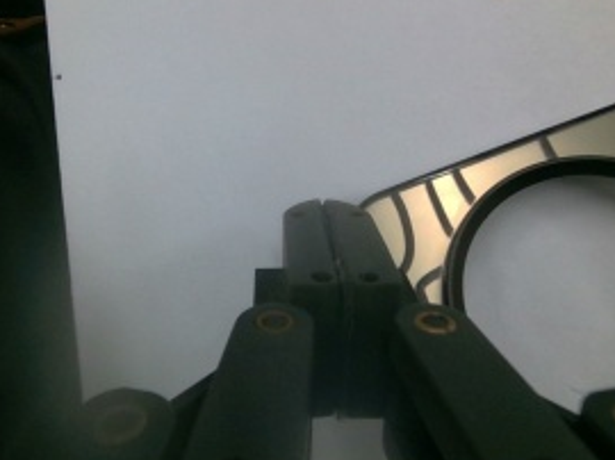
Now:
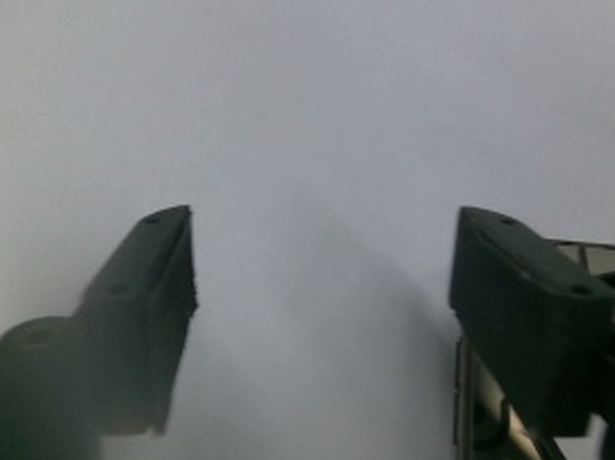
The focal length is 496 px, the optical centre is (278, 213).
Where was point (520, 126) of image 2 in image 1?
out of view
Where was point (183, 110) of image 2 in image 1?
out of view
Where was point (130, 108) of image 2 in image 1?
out of view
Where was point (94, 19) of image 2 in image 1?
out of view
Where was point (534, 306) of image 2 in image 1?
on the gripper
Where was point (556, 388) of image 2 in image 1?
on the gripper
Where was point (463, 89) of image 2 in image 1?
out of view
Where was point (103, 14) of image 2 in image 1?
out of view
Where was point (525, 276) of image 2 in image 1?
on the gripper
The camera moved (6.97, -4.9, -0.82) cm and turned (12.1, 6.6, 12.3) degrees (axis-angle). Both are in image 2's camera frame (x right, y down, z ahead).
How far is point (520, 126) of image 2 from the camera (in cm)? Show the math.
Match in image 1: out of view, so can't triangulate
Depth ~ 14.8 cm
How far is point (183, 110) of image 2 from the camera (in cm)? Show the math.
Match in image 1: out of view, so can't triangulate
Depth ~ 17.6 cm
